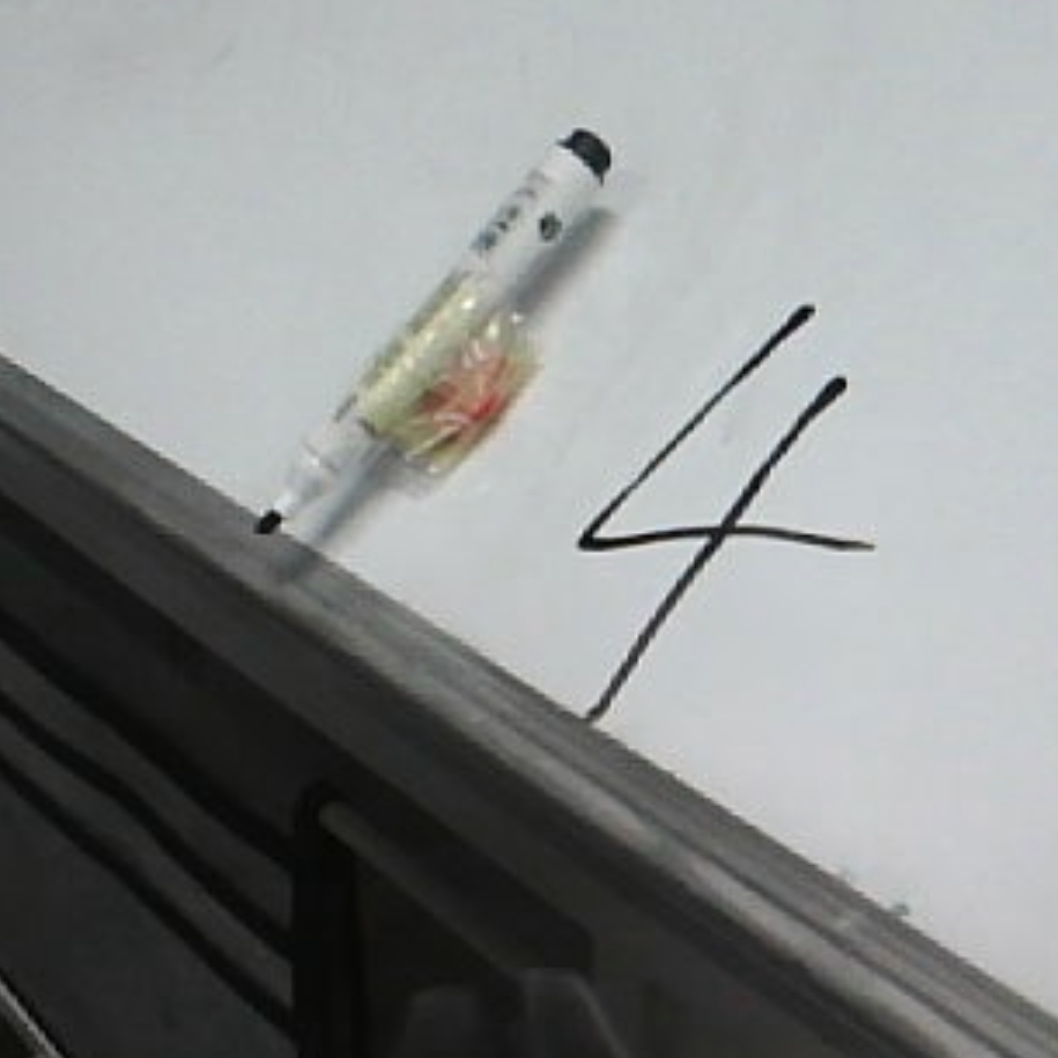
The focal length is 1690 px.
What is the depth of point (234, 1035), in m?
0.681
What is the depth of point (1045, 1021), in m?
0.293
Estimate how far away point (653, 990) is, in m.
0.397
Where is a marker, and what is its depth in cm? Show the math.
Location: (563, 185)
Opposite edges: (263, 531), (602, 141)
Size in pixels = √((602 − 263)² + (531 − 141)²) = 517 px
Actual size ≈ 13.5 cm
Depth = focal length × actual size / size in pixels = 1690 × 13.5 / 517 = 44.1 cm
